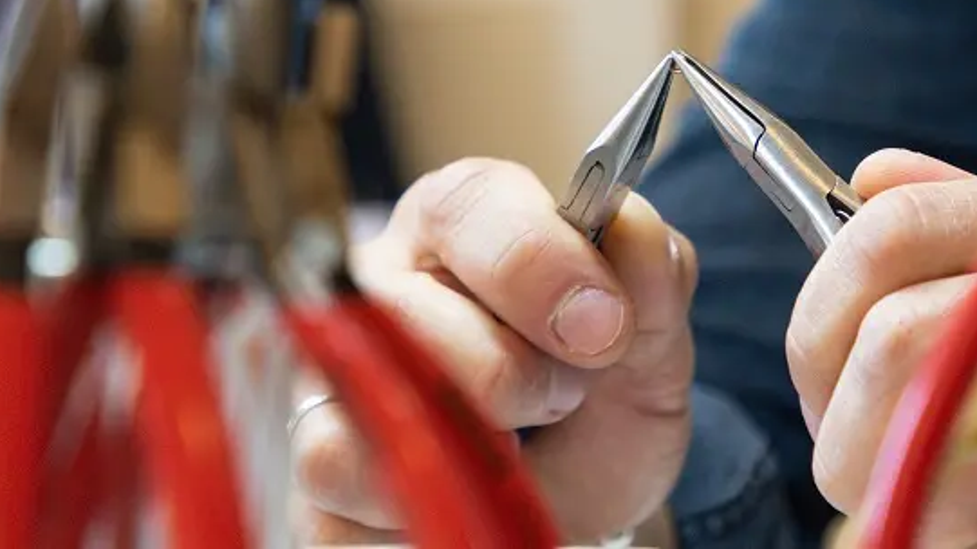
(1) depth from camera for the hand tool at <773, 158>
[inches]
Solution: ~16.5 inches
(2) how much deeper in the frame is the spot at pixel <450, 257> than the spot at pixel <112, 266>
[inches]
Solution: ~5.3 inches
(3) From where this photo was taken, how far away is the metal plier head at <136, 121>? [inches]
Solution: ~13.0 inches
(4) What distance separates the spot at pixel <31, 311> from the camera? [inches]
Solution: ~12.5 inches
